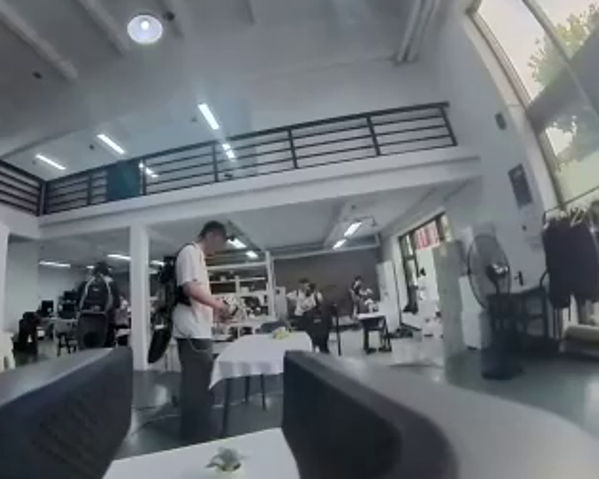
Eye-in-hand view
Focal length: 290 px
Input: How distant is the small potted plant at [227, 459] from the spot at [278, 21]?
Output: 6.07 meters
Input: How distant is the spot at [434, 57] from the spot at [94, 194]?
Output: 6.50 meters
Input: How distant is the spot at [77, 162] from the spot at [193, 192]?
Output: 6.03 meters
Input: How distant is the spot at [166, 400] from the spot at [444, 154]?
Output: 4.89 meters
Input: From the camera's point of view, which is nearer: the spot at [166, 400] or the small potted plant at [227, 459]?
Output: The small potted plant at [227, 459]
